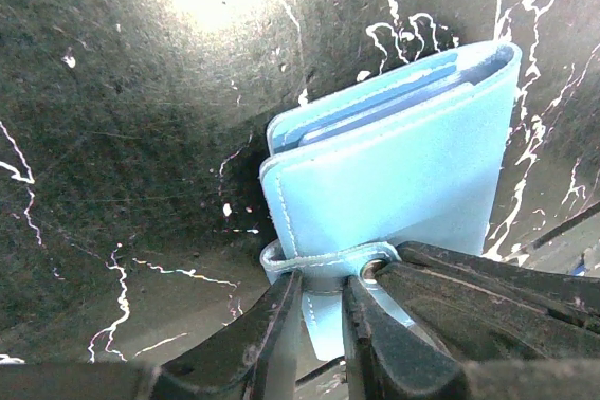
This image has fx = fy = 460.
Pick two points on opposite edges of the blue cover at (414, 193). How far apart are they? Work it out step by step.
Real size ≈ 7.8 cm
Edges: (261, 254), (501, 160)
Size in the image = √((501 − 261)² + (254 − 160)²) = 258 px
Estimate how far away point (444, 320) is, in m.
0.124
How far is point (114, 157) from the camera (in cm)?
9.8
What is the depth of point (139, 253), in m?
0.117
